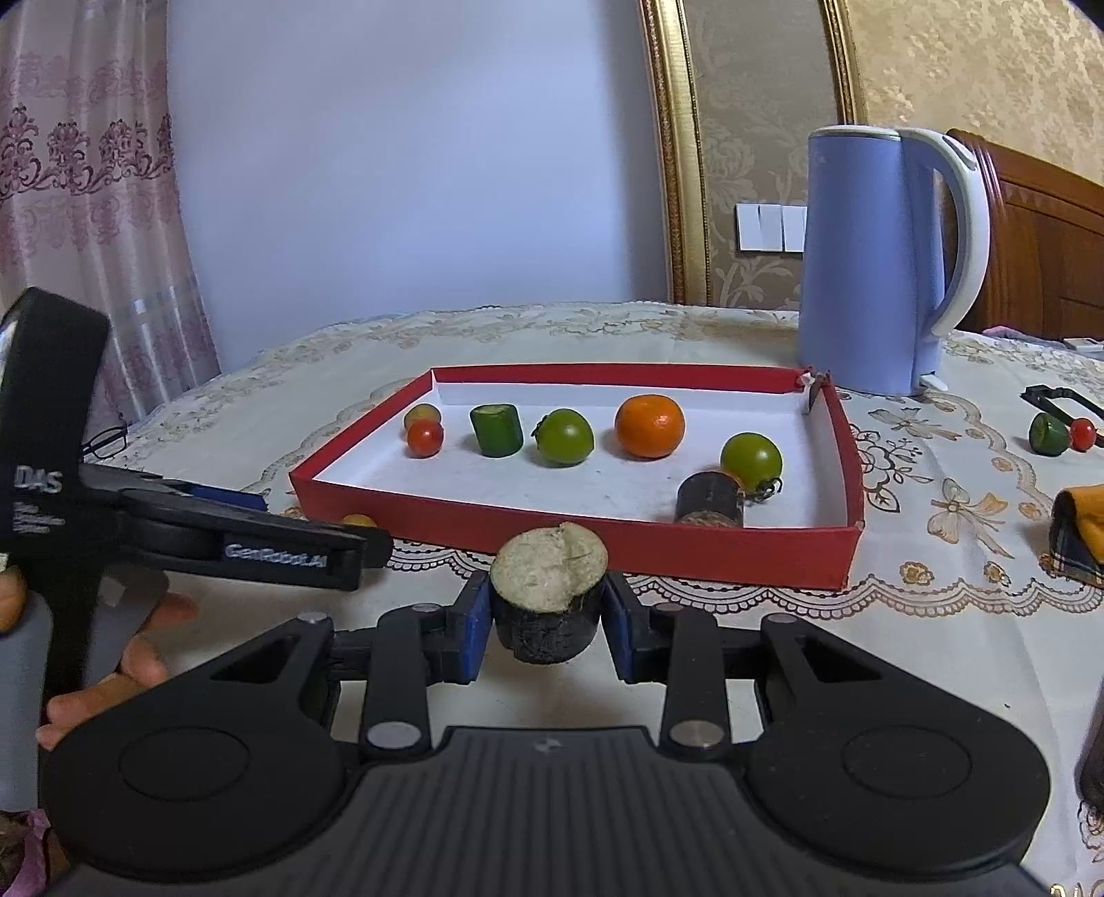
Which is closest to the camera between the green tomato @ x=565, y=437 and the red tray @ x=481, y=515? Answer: The red tray.
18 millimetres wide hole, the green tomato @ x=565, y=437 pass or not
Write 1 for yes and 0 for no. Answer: 0
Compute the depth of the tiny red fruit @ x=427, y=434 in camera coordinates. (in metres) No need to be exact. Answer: 0.35 metres.
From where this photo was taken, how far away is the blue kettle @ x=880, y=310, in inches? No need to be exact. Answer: 14 inches.
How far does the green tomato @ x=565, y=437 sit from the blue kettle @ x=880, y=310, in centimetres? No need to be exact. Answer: 28 centimetres.
